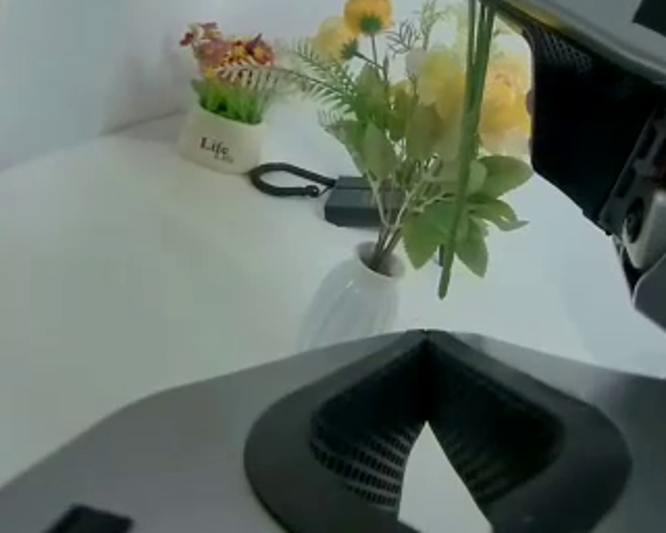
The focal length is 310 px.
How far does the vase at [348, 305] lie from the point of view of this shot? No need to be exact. It's roughly 0.21 metres from the lens.
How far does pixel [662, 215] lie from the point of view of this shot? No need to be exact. It's roughly 0.07 metres from the lens.
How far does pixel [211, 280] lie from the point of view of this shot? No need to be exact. It's roughly 0.32 metres from the lens.
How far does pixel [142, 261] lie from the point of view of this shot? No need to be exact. It's roughly 0.30 metres from the lens.
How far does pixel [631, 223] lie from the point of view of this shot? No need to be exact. It's roughly 0.09 metres from the lens.
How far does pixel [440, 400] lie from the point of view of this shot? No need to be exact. It's roughly 0.08 metres from the lens.
